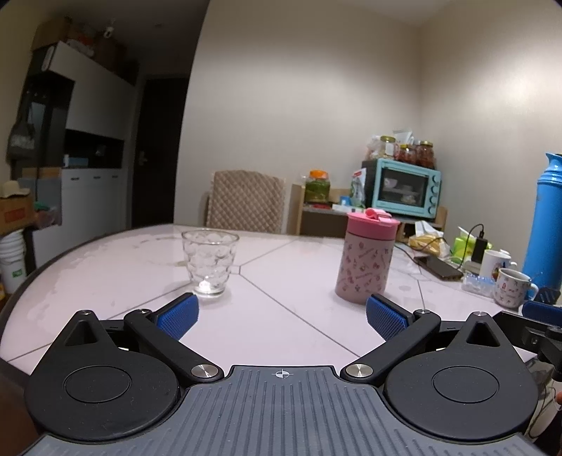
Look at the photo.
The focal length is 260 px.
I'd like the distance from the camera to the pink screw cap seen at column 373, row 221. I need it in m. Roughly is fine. 0.38m
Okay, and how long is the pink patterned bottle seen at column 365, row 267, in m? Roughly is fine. 0.16m
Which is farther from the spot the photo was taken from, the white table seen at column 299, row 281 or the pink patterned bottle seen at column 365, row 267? The white table
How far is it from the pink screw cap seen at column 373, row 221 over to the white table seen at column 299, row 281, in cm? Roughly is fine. 18cm
